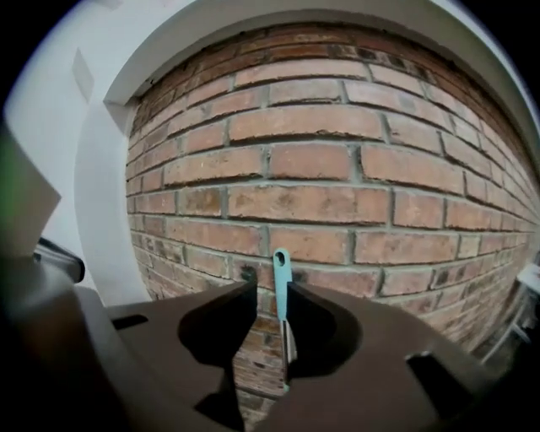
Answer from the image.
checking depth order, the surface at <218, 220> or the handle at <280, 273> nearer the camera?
The handle at <280, 273> is nearer.
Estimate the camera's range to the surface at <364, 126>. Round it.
Estimated at 5 in.
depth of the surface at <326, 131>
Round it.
It's about 6 in away.
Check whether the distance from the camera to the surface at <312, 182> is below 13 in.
Yes.
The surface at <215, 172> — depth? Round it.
Looks like 8 in.
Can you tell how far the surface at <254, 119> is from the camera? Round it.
I'd estimate 7 in.
